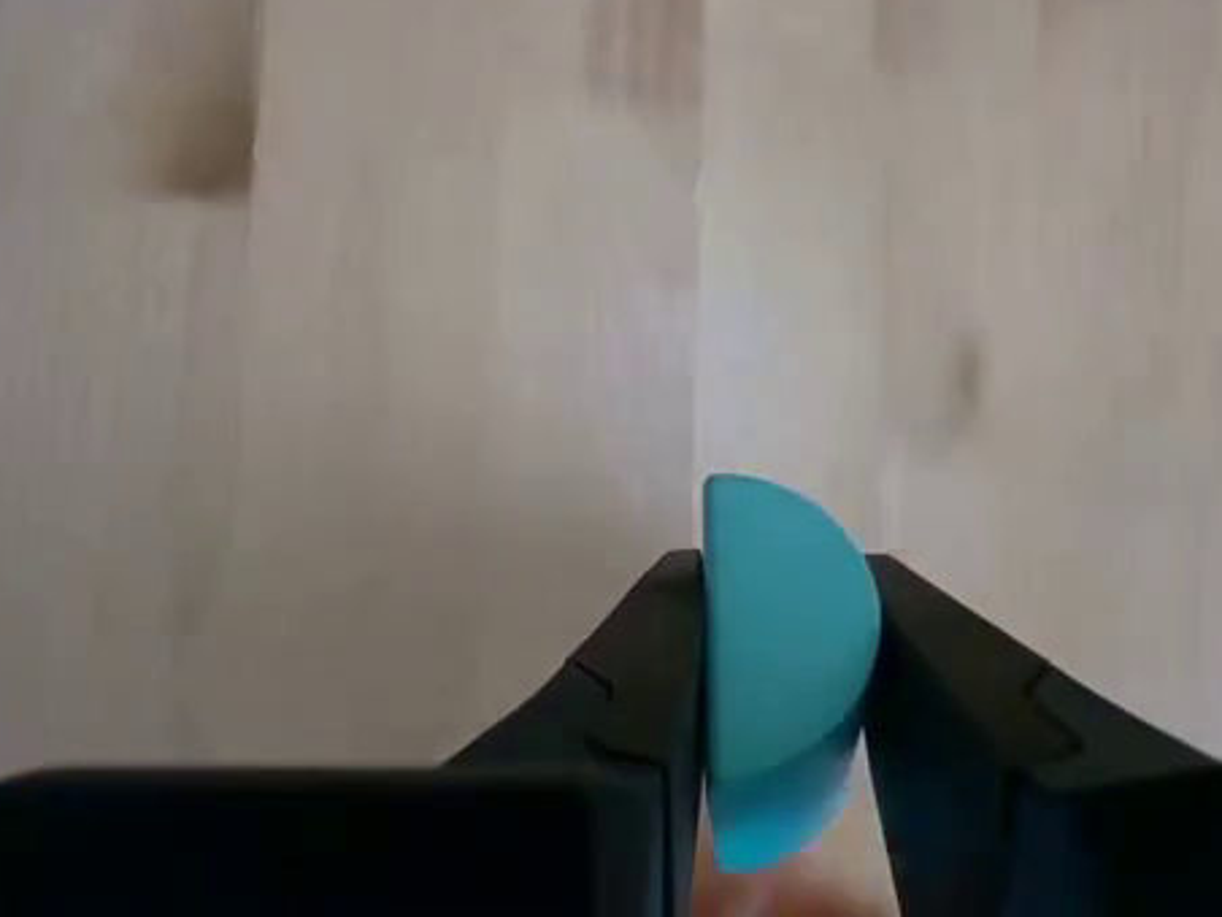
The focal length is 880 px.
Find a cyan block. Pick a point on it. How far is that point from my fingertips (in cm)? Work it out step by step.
Where the fingertips would meet: pixel (784, 582), depth: about 10.9 cm
Cyan block: pixel (785, 664), depth: about 8.5 cm
Forward = object depth - fingertip depth = 8.5 - 10.9 = -2.4 cm
Right of the fingertips: about -0.2 cm
Down from the fingertips: about 0.4 cm
Distance = sqrt(forward^2 + right^2 + down^2) = sqrt((-2.4)^2 + (-0.2)^2 + 0.4^2) = 2.4 cm
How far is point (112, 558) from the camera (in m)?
0.163
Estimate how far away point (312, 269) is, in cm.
17.6
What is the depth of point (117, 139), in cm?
16.7
